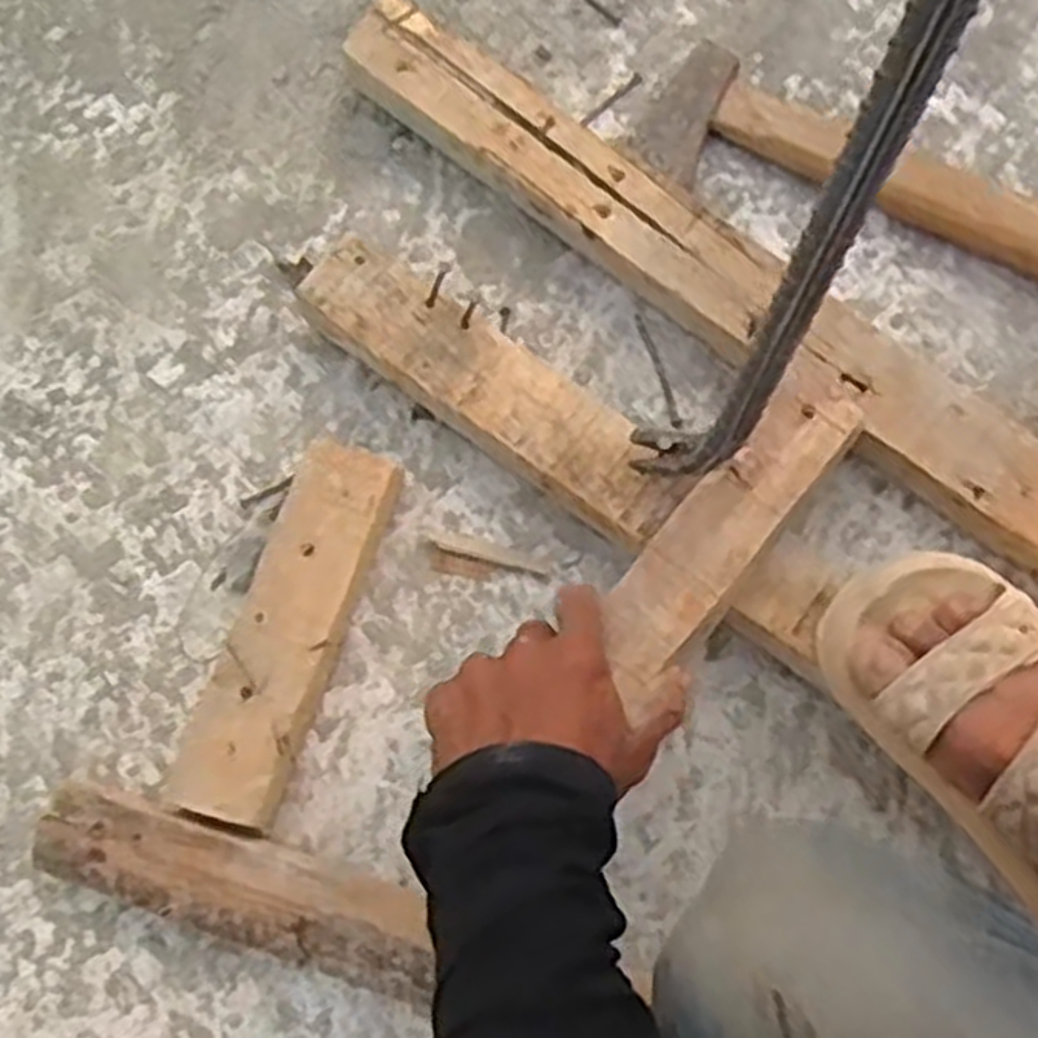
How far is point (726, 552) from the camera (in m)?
0.55
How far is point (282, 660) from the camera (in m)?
0.58
